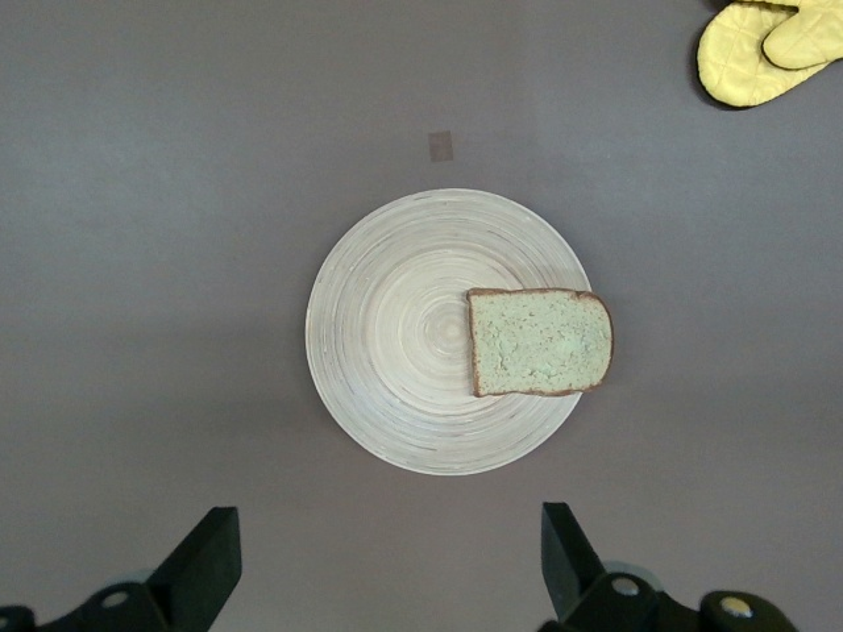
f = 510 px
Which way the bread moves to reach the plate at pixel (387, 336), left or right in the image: left.
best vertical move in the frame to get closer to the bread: up
